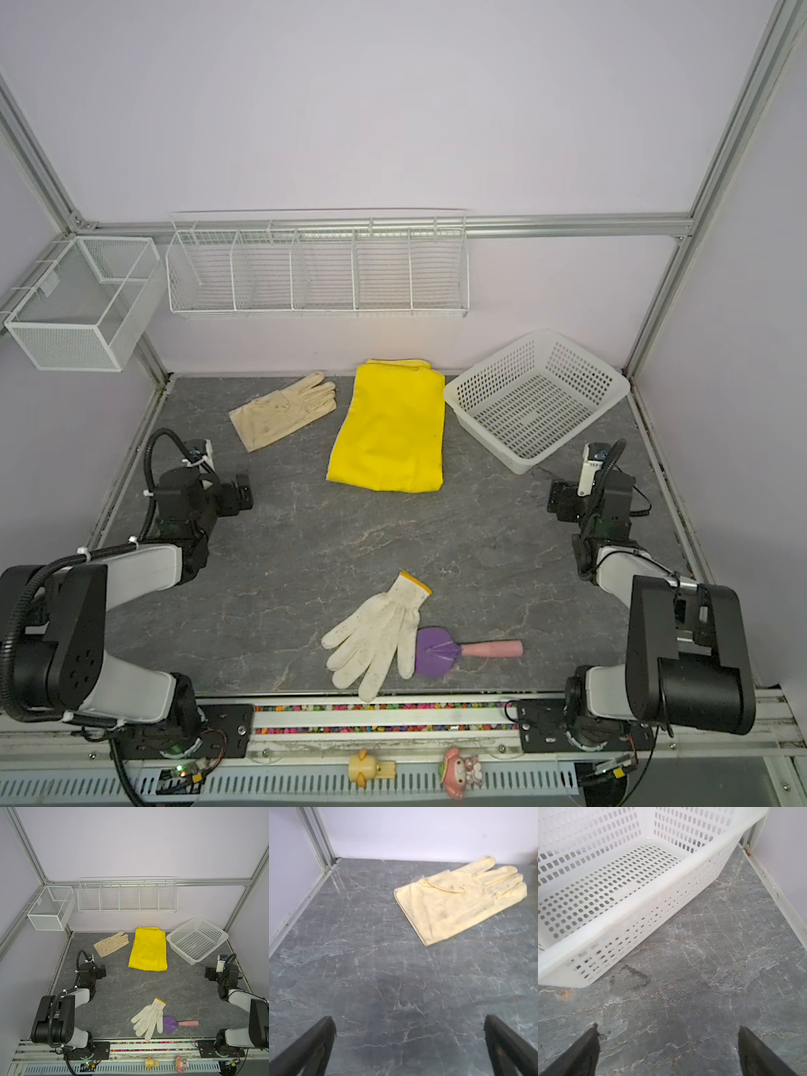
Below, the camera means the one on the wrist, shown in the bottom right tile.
1. Which way should the end effector shift to line up with the white plastic basket at pixel (584, 936), left or right? Answer in JSON.
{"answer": "left"}
2. How much farther forward along the gripper's pointing direction is the white plastic basket at pixel (584, 936) than the fingertips? Report lengths in millimetres. Answer in JSON.
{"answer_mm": 36}
